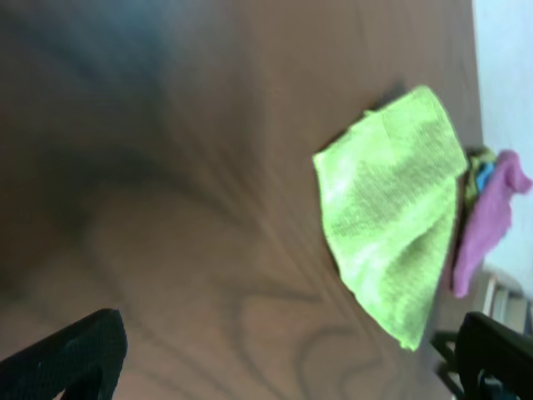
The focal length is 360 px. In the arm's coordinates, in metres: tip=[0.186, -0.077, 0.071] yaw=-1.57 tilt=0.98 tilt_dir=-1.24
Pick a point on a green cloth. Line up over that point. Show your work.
Green cloth: at (391, 166)
Spot straight below the gripper: (114, 262)
Gap right in the image ~ 0.223 m
Gap up in the image ~ 0.026 m
Image right, in the arm's axes = (cos(yaw), sin(yaw)) = (cos(-1.57), sin(-1.57)) = (0.001, -1.000)
Image up, in the arm's axes = (-sin(yaw), cos(yaw)) = (1.000, 0.001)
Move = gap right * image right + gap up * image up = 0.223 * (0.001, -1.000) + 0.026 * (1.000, 0.001) = (0.026, -0.223) m
Goal = tip + move = (0.186, -0.077) + (0.026, -0.223) = (0.212, -0.300) m
Distance to move = sqrt(0.026**2 + (-0.223)**2) = 0.225 m
Lined up already (within 0.02 m)? 0.225 >= 0.02, so no
